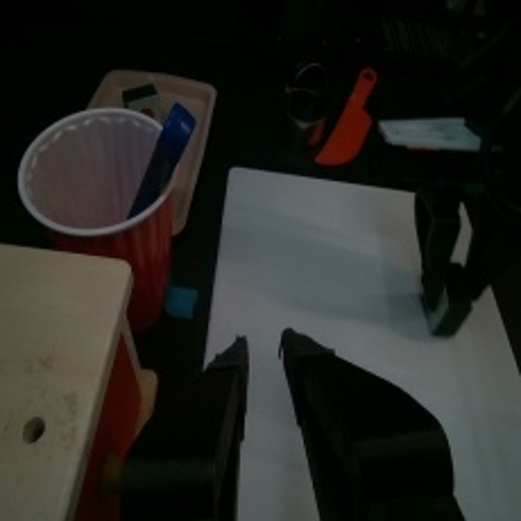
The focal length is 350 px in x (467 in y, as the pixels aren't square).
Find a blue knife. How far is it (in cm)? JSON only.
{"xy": [177, 143], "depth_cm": 18.2}
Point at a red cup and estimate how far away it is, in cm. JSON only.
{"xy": [96, 180], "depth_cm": 28.2}
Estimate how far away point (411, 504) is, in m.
0.07
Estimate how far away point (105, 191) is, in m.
0.29
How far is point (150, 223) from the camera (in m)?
0.23
